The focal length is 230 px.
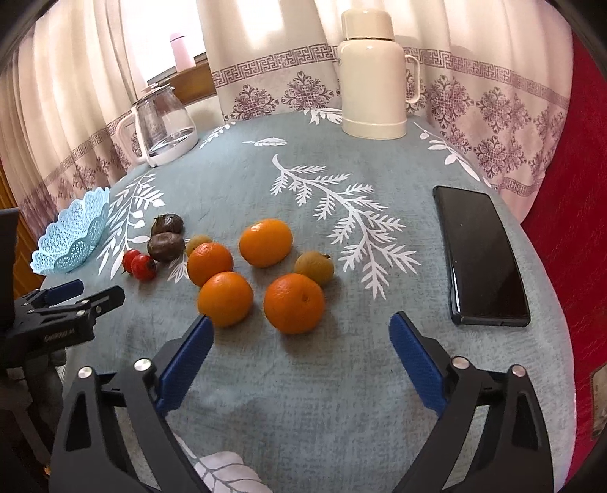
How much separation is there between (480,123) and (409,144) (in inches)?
18.06

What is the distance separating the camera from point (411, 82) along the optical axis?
366 millimetres

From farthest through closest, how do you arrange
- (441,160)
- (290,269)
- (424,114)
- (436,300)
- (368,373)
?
1. (424,114)
2. (441,160)
3. (290,269)
4. (436,300)
5. (368,373)

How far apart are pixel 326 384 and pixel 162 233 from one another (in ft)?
0.716

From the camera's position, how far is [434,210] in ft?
0.700

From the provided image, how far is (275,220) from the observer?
19.2cm

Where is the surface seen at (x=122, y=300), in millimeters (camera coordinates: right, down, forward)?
(-160, 46, 160)

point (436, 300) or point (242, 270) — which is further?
point (242, 270)

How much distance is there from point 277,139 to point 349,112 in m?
0.143

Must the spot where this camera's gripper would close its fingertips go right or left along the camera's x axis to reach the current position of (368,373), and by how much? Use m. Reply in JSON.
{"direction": "right", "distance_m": 0.040}

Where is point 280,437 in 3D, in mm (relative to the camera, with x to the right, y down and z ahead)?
(-12, 107, 101)

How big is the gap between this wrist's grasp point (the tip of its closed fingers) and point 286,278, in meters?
0.028

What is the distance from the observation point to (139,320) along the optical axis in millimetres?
172

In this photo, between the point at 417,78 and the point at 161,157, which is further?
the point at 161,157

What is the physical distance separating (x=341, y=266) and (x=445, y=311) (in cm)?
8.9

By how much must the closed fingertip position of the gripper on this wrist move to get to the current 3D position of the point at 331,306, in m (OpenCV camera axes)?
(0.020, 0.003, 0.032)

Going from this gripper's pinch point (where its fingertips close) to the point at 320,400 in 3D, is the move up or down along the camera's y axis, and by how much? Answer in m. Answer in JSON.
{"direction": "down", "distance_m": 0.052}

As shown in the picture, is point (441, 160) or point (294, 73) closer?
point (441, 160)

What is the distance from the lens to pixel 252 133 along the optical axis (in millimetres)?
454

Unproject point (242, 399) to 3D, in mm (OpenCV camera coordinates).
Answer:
(-36, 93, 120)

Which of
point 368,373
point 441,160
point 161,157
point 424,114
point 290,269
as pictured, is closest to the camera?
point 368,373

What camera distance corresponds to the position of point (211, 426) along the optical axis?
0.351 feet

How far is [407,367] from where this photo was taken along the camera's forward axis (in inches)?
3.51

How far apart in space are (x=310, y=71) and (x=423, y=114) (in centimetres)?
33.2

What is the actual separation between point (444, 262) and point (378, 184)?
0.126 m

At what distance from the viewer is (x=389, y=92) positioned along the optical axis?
0.979ft

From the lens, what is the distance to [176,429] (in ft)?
0.338
